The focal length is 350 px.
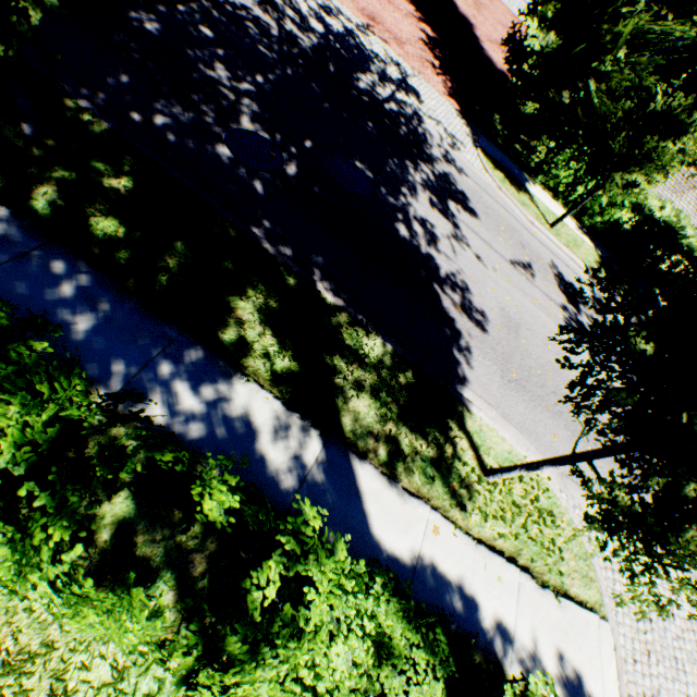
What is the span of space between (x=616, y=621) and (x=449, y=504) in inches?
140

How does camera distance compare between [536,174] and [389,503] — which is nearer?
[389,503]

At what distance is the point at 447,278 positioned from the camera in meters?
7.84

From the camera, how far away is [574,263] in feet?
40.2

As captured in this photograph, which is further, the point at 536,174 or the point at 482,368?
the point at 536,174

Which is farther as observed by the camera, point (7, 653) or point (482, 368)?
point (482, 368)

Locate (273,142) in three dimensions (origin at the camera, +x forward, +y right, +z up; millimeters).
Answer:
(7090, -1518, 4199)

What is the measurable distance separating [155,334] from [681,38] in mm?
34760

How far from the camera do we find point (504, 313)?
27.4 feet

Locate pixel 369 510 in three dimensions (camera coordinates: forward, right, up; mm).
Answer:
(4371, 266, -2028)

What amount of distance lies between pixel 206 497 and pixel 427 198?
882 centimetres

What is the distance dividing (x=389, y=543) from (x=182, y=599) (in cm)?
230

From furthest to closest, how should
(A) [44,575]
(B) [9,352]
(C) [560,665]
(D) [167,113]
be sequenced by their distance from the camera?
(D) [167,113] > (C) [560,665] > (B) [9,352] > (A) [44,575]

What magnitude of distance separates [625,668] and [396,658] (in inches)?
197

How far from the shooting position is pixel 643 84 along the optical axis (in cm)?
1068

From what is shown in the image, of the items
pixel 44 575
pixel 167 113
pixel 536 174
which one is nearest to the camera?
pixel 44 575

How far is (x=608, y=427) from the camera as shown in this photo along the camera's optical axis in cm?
303

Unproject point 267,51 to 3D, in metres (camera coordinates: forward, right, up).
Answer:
(8.65, -2.01, 7.36)

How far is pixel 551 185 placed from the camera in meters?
13.6

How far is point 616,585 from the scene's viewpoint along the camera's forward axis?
19.3ft

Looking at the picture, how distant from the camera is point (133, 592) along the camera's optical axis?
2152mm

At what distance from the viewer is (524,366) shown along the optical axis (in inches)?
303

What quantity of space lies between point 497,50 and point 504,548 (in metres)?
23.8
